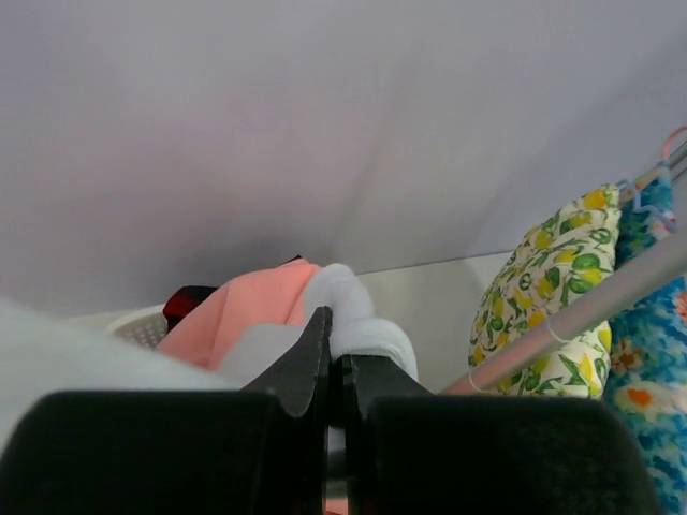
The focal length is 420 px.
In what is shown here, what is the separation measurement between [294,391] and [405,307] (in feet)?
2.096

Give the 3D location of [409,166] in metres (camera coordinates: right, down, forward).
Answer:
(0.081, -0.119, 0.528)

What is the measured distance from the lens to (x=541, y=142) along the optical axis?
56.6 cm

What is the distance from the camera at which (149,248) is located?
51.2cm

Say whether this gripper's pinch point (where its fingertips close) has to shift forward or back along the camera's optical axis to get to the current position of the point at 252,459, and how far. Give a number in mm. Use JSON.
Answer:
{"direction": "back", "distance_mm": 116}

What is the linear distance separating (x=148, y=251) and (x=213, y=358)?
186mm

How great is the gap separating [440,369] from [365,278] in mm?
193

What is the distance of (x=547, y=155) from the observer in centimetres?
59.6

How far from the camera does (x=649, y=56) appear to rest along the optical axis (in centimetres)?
48.7

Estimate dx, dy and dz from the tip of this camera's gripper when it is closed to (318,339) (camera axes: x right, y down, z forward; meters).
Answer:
(-0.005, 0.001, -0.042)

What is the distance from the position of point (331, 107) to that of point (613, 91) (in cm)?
37.5

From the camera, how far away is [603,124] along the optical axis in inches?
22.71

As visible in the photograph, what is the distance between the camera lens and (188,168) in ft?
1.398

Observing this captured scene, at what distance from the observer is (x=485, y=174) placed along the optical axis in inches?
23.24

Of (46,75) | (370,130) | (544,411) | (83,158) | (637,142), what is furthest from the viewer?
(637,142)

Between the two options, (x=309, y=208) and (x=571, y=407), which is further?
(x=309, y=208)

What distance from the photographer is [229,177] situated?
0.453 meters

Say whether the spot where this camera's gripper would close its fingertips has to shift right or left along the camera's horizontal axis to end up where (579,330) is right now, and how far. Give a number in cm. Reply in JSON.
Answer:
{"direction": "right", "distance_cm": 15.9}

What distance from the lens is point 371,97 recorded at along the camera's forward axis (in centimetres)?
41.8

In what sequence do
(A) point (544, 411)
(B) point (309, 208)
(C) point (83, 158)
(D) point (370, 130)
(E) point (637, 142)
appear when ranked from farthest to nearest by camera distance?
(E) point (637, 142)
(B) point (309, 208)
(D) point (370, 130)
(C) point (83, 158)
(A) point (544, 411)

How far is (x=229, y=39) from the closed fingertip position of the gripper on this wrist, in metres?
0.280

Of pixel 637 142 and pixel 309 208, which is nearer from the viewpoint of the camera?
pixel 309 208

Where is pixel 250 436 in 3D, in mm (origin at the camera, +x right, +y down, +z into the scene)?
(-8, 14, 33)

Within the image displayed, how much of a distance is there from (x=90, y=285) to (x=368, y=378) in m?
0.566

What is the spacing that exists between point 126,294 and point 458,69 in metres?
0.507

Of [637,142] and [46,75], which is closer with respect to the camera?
[46,75]

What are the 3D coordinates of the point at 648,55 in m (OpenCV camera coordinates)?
(0.356, -0.242, 0.485)
